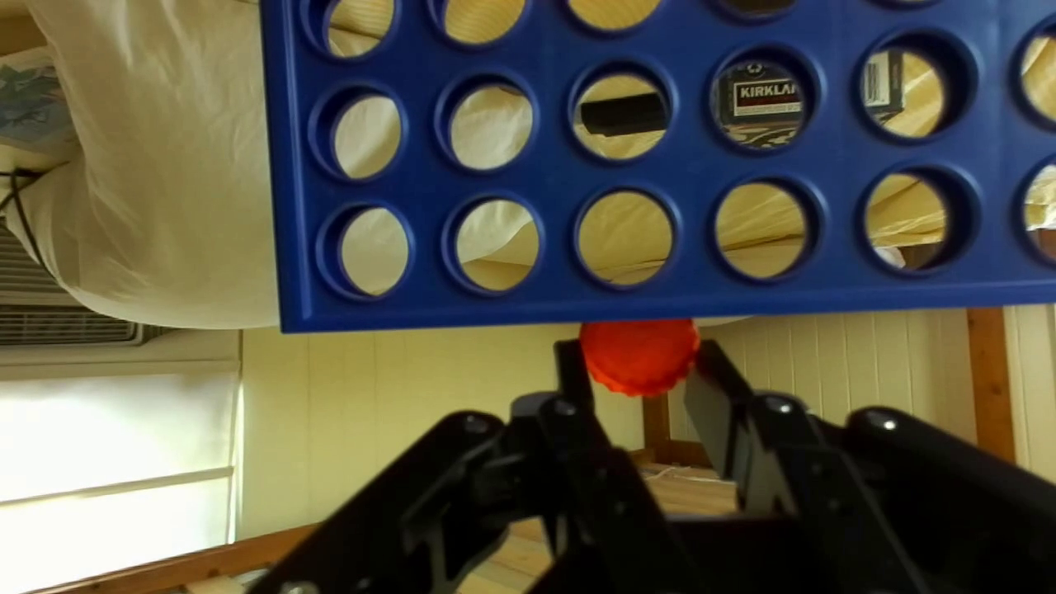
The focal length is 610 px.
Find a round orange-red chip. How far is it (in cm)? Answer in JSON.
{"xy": [639, 353], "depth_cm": 15.7}
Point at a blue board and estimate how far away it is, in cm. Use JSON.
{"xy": [980, 159], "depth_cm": 14.2}
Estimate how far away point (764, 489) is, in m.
0.106
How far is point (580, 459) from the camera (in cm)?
10.2
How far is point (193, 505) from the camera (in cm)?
119.7
